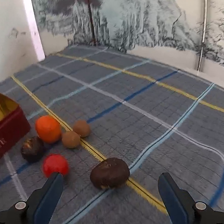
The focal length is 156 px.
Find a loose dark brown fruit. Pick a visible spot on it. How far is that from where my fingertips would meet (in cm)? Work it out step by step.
Where the fingertips would meet: pixel (111, 175), depth ≈ 12.9 cm
Loose dark brown fruit: pixel (109, 172), depth ≈ 14.8 cm
Forward = object depth - fingertip depth = 14.8 - 12.9 = 1.9 cm
Right of the fingertips ≈ -0.1 cm
Down from the fingertips ≈ 0.3 cm
Total distance = sqrt(forward^2 + right^2 + down^2) = sqrt(1.9^2 + (-0.1)^2 + 0.3^2) = 1.9 cm
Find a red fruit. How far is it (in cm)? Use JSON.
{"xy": [55, 165], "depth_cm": 16.2}
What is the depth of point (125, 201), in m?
0.152
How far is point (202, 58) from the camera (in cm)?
44.7
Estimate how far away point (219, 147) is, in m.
0.185
